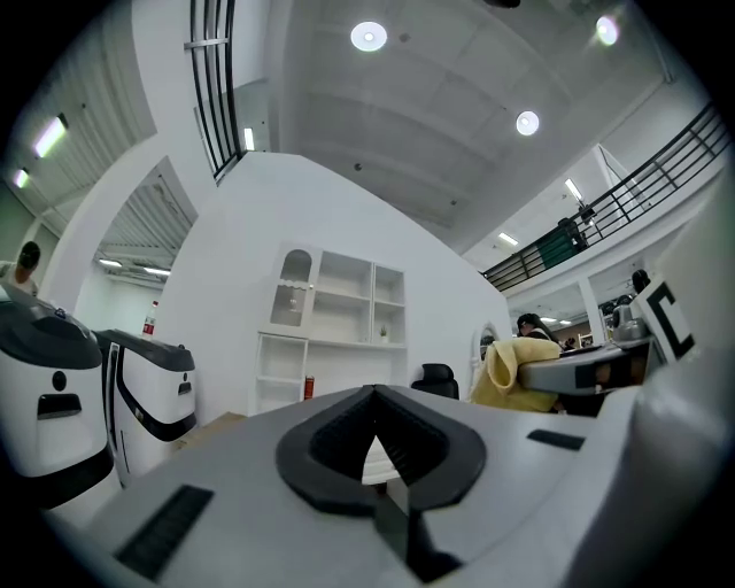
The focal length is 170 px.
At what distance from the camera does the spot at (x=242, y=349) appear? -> Roughly 104.2 cm from the viewpoint.
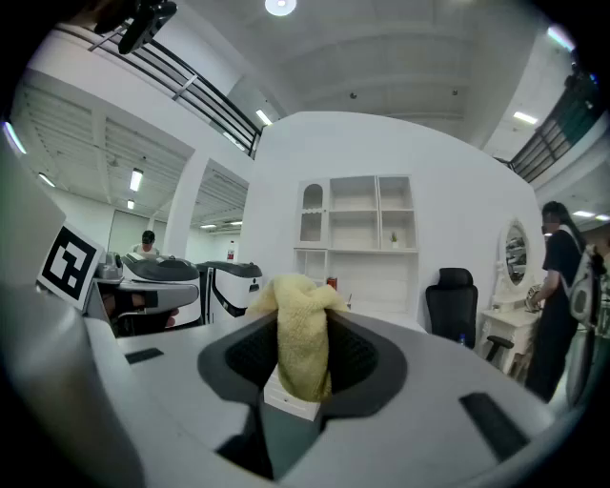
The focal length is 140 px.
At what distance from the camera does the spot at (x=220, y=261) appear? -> Roughly 132.8 cm from the viewpoint.
